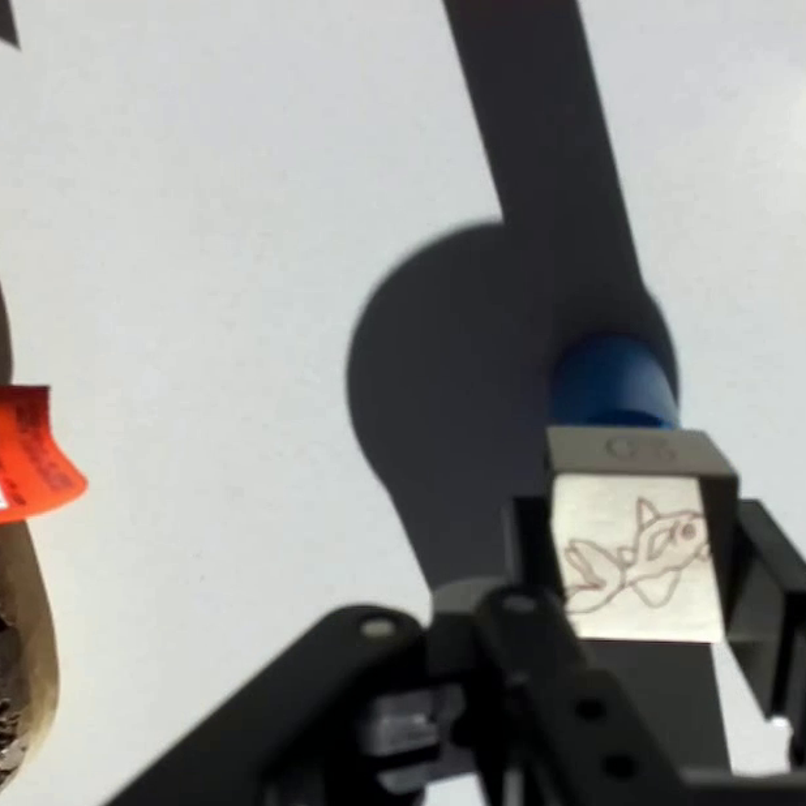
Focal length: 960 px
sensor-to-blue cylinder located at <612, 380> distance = 22.3 cm.
